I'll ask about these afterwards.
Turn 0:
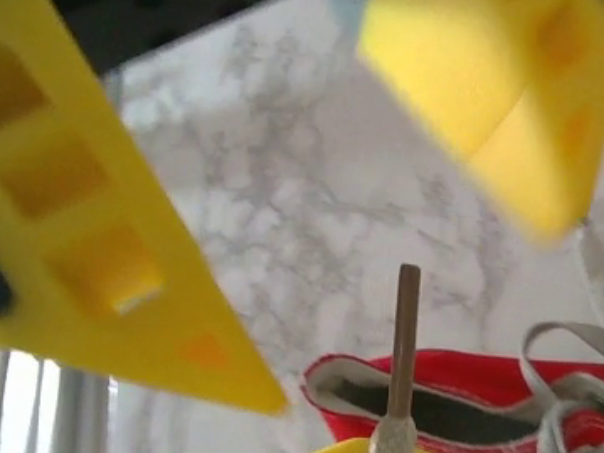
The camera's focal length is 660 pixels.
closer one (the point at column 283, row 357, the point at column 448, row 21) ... The point at column 448, row 21.
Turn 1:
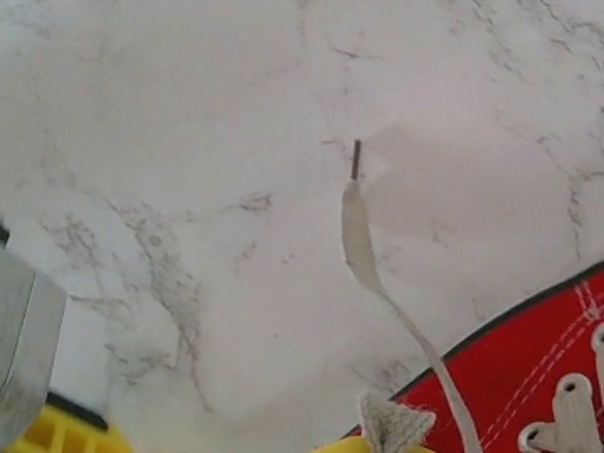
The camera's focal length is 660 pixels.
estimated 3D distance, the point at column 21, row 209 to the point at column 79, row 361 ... 7.9 cm.
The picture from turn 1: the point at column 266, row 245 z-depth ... 25.2 cm.
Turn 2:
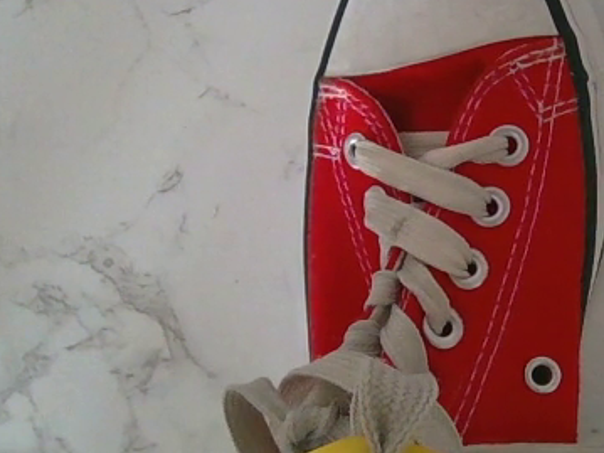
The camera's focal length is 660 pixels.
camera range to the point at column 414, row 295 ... 15.1 cm.
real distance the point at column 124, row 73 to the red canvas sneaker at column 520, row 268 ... 20.5 cm.
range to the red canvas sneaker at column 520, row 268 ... 15.0 cm.
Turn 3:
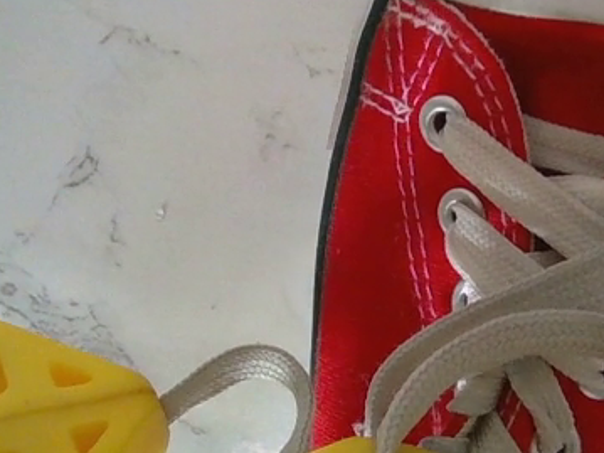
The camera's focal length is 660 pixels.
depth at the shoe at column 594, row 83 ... 10.2 cm.
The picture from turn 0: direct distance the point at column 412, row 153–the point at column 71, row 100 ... 31.7 cm.
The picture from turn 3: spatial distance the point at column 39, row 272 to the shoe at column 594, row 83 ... 15.9 cm.
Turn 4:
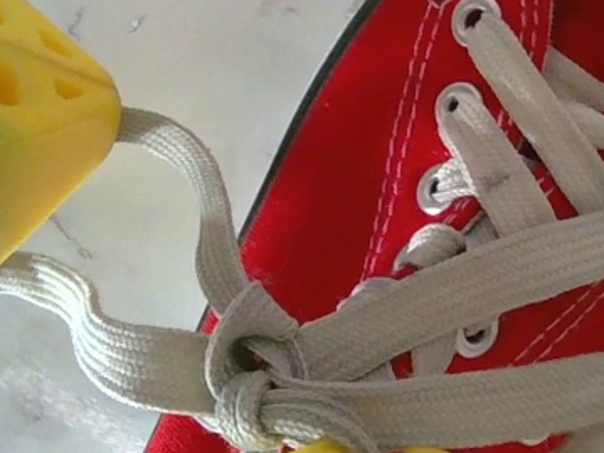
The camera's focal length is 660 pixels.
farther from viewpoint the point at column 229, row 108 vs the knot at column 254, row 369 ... The point at column 229, row 108.
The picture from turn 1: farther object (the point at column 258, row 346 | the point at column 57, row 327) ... The point at column 258, row 346.
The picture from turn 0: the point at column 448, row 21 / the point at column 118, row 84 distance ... 51.4 cm.
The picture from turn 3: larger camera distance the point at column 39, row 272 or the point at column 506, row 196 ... The point at column 39, row 272.
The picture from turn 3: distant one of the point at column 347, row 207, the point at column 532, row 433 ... The point at column 347, row 207.
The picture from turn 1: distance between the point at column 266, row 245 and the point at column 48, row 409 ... 9.1 cm.
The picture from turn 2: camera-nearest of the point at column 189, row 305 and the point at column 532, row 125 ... The point at column 532, row 125.
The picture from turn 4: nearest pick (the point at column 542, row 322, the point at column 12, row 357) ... The point at column 542, row 322.
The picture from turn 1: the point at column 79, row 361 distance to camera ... 26.5 cm.
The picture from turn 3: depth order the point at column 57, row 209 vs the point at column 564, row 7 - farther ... The point at column 57, row 209.
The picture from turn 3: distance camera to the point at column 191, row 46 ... 17.1 cm.
